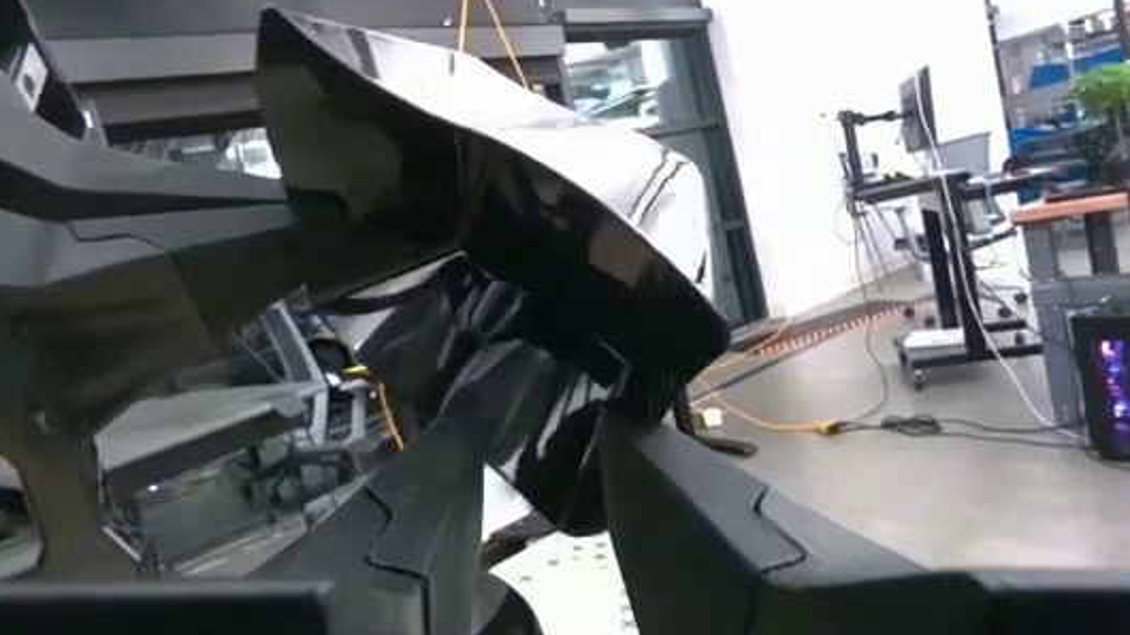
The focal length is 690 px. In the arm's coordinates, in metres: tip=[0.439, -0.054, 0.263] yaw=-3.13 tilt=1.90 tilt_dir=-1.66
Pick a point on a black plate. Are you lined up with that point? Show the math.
Black plate: pixel (493, 201)
Spot straight below the gripper: (550, 423)
Gap right in the picture ≈ 0.001 m
Gap up in the picture ≈ 0.007 m
Picture right, in the arm's axes = (cos(yaw), sin(yaw)) = (cos(-3.13), sin(-3.13)) = (-1.000, -0.012)
Picture up, in the arm's axes = (-sin(yaw), cos(yaw)) = (0.012, -1.000)
Move = gap right * picture right + gap up * picture up = 0.001 * (-1.000, -0.012) + 0.007 * (0.012, -1.000) = (-0.001, -0.007) m
Target = tip + move = (0.439, -0.054) + (-0.001, -0.007) = (0.438, -0.061) m
Length of the move = sqrt((-0.001)^2 + (-0.007)^2) = 0.007 m
Lined up (within 0.02 m)? 0.007 < 0.02, so yes
